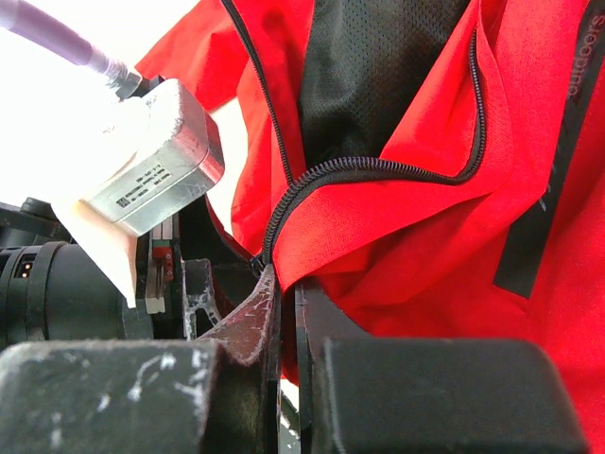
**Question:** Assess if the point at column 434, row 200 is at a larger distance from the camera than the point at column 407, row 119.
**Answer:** Nope

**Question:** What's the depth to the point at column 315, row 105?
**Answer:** 226 millimeters

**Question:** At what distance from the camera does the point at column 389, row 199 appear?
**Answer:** 138 millimeters

